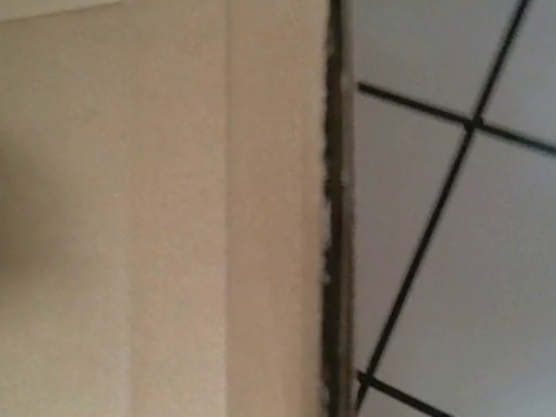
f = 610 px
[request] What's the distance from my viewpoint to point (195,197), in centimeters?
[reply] Point (195,197) sits 24.0 centimeters from the camera.
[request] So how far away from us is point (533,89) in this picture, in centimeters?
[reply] The distance between the lens and point (533,89) is 20.7 centimeters.
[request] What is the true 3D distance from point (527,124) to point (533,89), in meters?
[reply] Going straight from point (527,124) to point (533,89) covers 0.012 meters.
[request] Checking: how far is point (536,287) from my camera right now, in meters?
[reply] Point (536,287) has a depth from the camera of 0.201 meters.
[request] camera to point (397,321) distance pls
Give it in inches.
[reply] In camera coordinates, point (397,321) has a depth of 8.6 inches.
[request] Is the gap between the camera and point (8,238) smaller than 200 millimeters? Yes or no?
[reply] no
